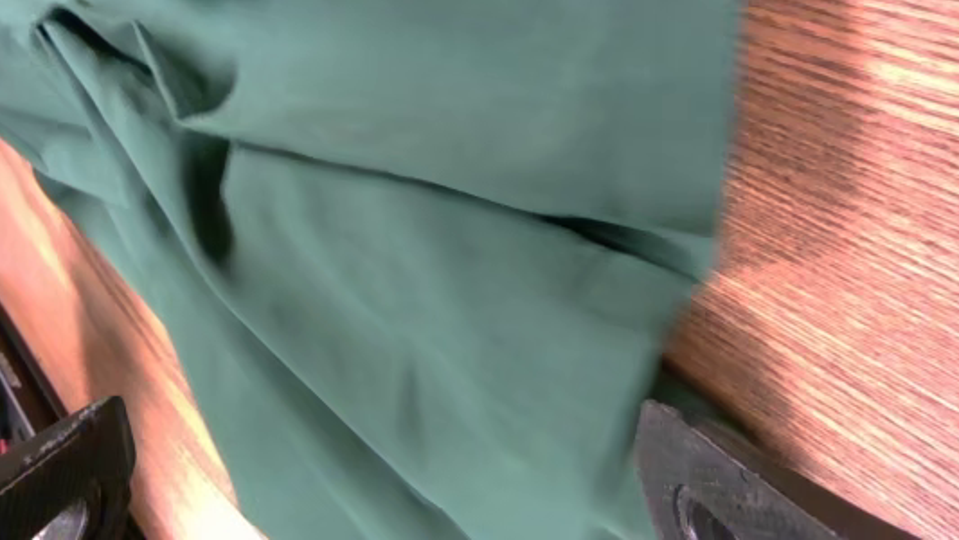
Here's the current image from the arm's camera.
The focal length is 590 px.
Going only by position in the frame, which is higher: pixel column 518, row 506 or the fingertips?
In the frame, the fingertips appear higher than pixel column 518, row 506.

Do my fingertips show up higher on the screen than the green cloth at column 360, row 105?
No.

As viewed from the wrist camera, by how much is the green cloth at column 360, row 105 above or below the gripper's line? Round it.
About 2 cm up.

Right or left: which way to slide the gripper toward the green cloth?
Left for the green cloth.

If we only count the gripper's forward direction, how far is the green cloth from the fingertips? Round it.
About 13 cm along the axis.

